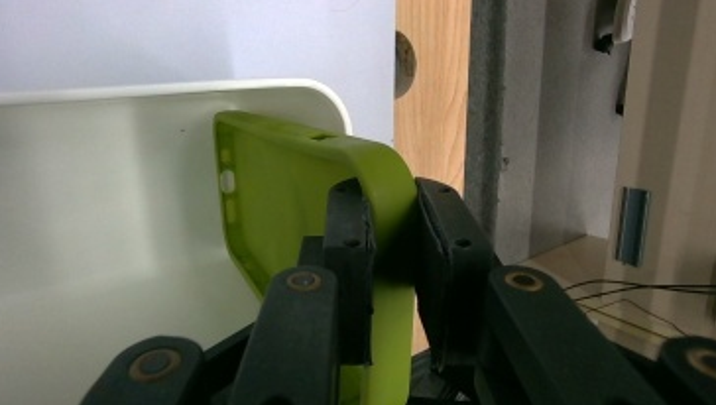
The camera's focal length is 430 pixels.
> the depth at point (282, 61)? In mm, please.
235
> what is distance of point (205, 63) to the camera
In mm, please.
211
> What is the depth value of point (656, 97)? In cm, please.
107.5
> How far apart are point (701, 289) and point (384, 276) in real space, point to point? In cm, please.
126.3
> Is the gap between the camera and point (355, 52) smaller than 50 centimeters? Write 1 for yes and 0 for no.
1
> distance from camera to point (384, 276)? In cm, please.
9.2
